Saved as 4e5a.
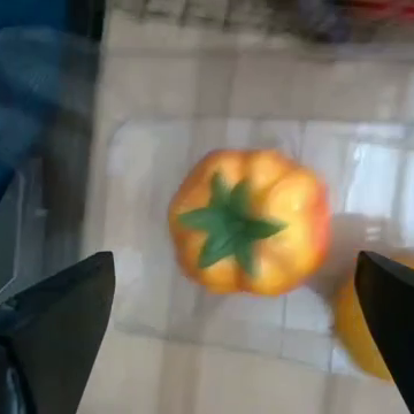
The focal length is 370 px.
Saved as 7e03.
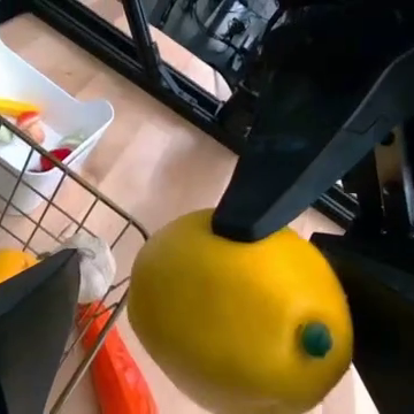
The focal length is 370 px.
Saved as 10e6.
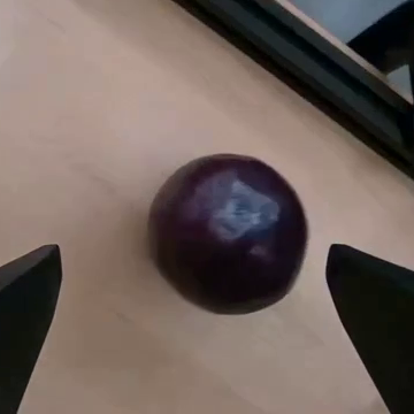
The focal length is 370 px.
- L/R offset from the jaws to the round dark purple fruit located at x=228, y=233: 0.016 metres right
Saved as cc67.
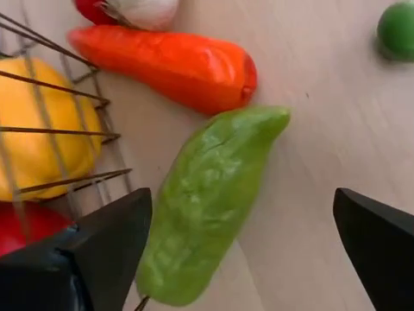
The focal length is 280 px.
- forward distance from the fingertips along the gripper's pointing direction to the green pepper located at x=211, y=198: 0.022 metres
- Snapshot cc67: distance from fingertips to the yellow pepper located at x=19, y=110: 0.130 metres
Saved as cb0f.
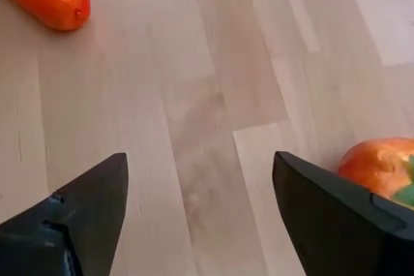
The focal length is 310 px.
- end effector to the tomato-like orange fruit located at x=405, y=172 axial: 0.060 metres
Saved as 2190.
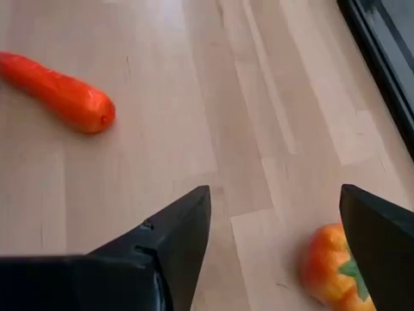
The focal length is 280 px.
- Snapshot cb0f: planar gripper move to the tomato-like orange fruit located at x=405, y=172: 0.126 metres right and 0.035 metres down
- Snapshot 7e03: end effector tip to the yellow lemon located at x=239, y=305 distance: 0.030 metres
